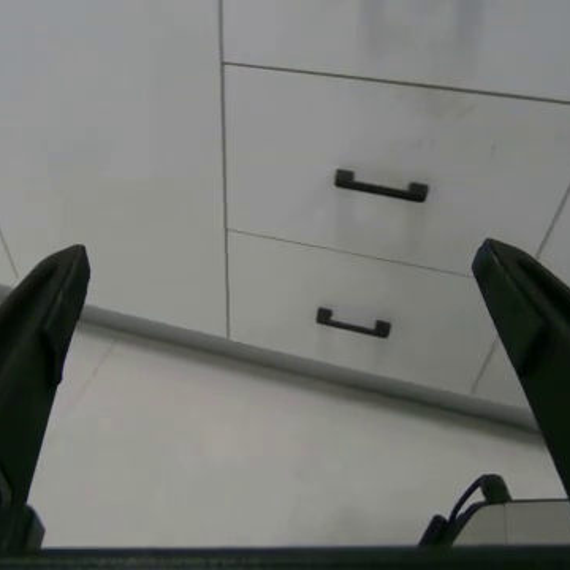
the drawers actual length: 0.362 m
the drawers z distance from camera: 0.561 m
